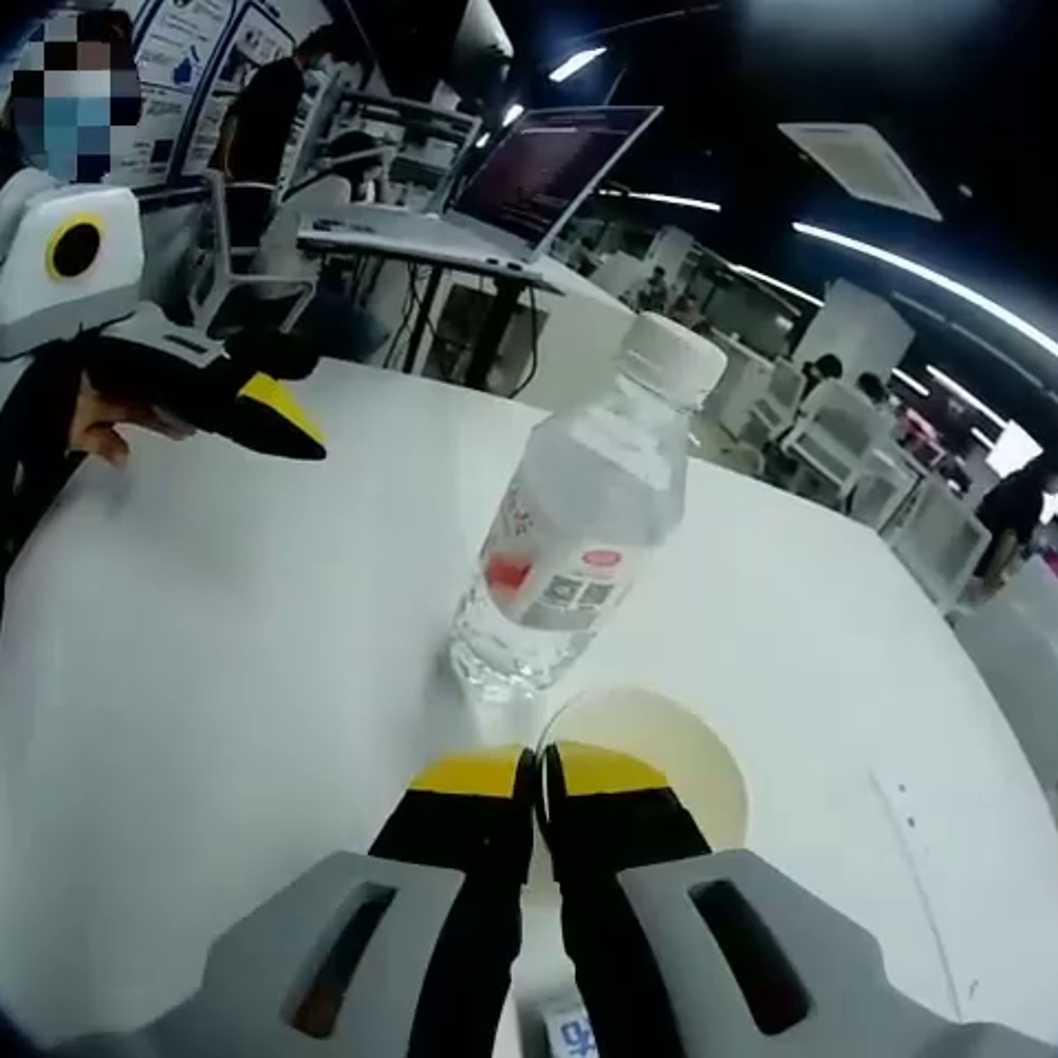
### Using a depth slice that isolates whichever of the bottle seen at (578,541) and the laptop is nearer, would the slice contain the laptop?
[A] yes
[B] no
[B] no

### If the rule is 'grab the bottle seen at (578,541) unless it is closer to the camera than the laptop', should the bottle seen at (578,541) be grabbed?
[A] no
[B] yes
[A] no

### With pixel rows counted downward from the top edge, which has the smaller row number, the laptop or the bottle seen at (578,541)?
[A] the laptop
[B] the bottle
[A] the laptop

